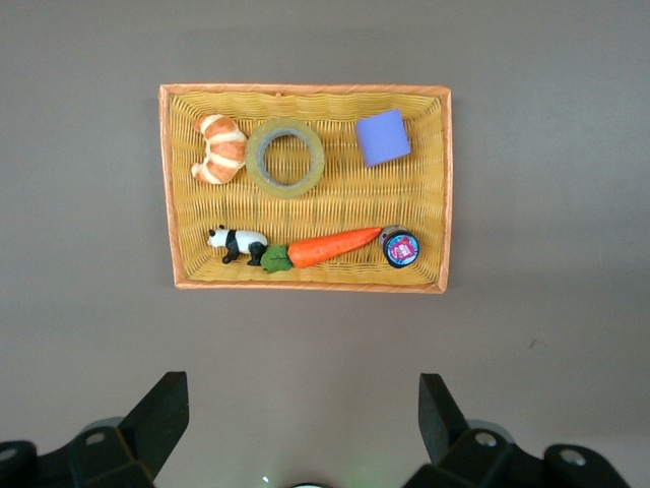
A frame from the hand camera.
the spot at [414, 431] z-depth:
66.7 cm
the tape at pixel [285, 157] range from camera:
59.9 cm
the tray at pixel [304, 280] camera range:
57.6 cm
